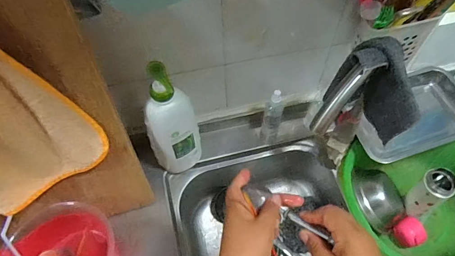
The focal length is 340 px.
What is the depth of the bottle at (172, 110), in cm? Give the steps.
Edge pixels: (153, 60), (184, 171)
Real span ≈ 20.6 cm
Apparent span = sqrt((184 - 153)^2 + (171 - 60)^2) = 115 px
Depth = focal length * real span / apparent span = 340 * 20.6 / 115 = 60.9 cm
